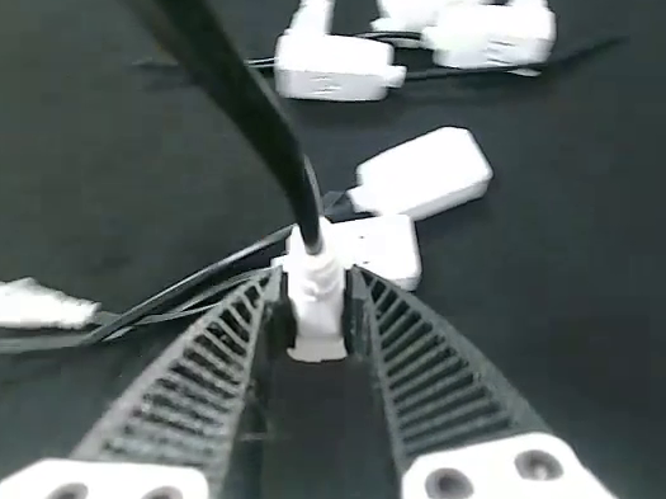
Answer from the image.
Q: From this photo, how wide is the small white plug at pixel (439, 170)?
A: Close to 34 mm.
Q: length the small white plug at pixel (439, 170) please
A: Roughly 62 mm.
